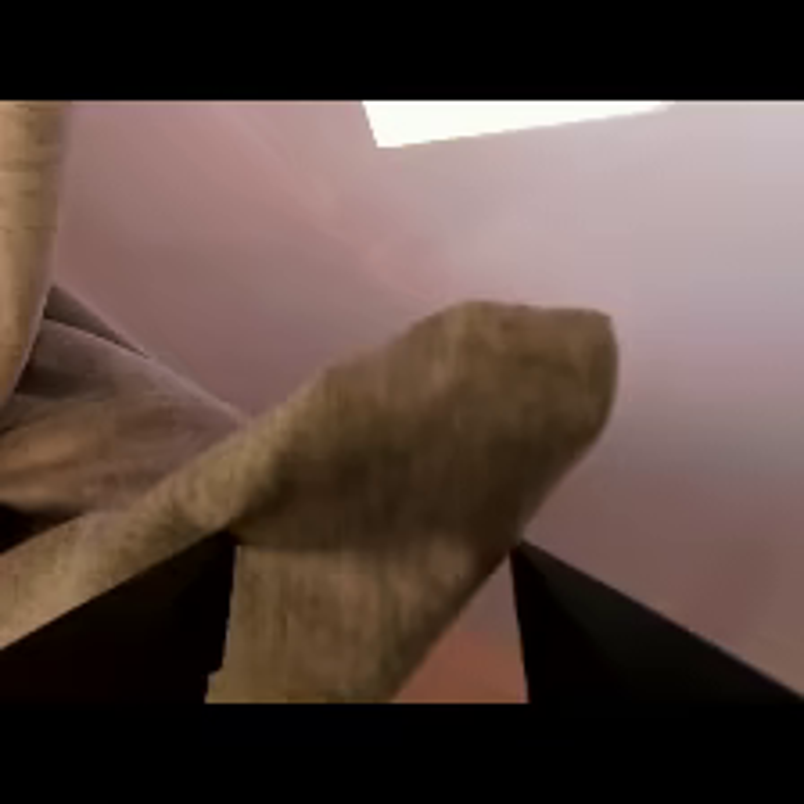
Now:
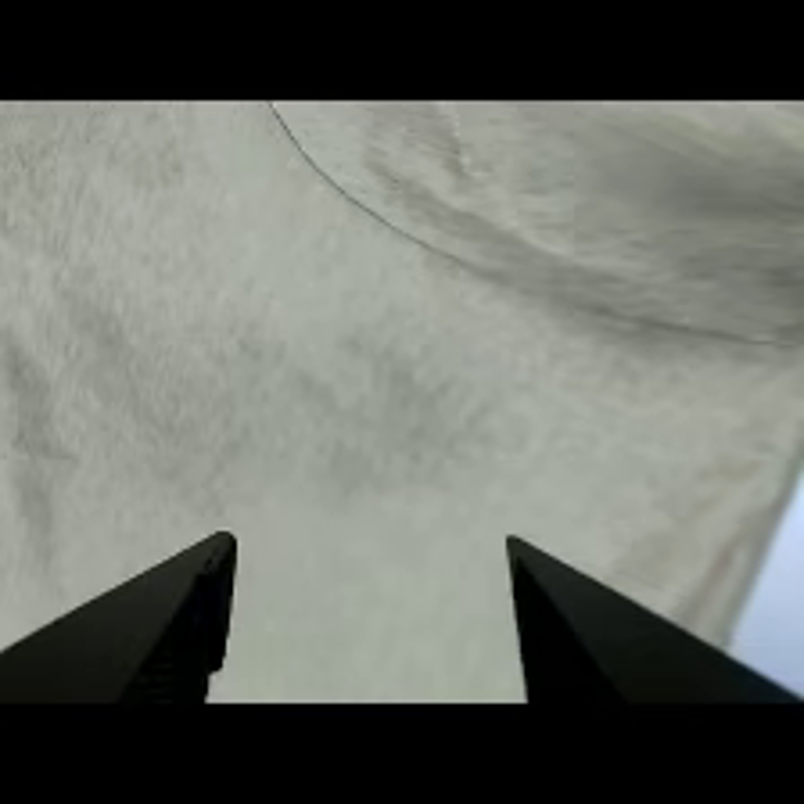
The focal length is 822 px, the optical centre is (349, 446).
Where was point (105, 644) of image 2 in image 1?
on the gripper
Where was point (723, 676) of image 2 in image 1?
on the gripper
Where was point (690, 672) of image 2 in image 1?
on the gripper
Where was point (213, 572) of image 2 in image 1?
on the gripper
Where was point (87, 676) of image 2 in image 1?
on the gripper
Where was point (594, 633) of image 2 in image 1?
on the gripper
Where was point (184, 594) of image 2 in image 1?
on the gripper
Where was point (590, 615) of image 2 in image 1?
on the gripper
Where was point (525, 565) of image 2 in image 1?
on the gripper
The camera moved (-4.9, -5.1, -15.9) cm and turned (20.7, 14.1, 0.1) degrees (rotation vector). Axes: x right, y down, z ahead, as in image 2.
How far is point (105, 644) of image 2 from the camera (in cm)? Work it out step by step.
In image 1: it moves with the camera, so can't triangulate
Estimated depth ≈ 11.2 cm
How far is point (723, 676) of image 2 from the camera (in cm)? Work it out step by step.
In image 1: it moves with the camera, so can't triangulate
Estimated depth ≈ 10.7 cm
